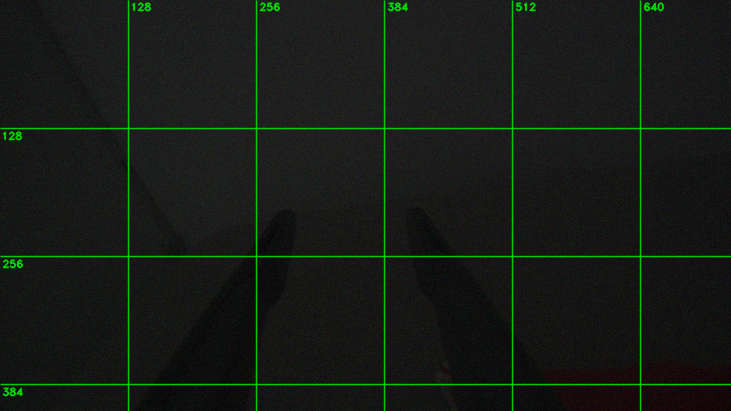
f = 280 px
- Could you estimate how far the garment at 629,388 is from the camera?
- 6.6 in
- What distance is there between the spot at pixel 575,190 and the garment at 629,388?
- 10.7 in
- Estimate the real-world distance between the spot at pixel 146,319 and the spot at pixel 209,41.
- 19.6 in
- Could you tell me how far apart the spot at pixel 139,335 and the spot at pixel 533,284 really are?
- 17.0 in
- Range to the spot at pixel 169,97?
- 23.5 in
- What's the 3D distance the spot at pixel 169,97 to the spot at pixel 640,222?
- 32.5 in
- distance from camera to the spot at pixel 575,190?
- 14.8 in
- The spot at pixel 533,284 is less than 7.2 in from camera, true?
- no
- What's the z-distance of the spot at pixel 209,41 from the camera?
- 21.1 in
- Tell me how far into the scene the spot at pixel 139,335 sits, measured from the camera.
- 12.4 in
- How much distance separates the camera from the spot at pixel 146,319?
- 13.3 in
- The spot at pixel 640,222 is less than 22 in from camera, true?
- yes
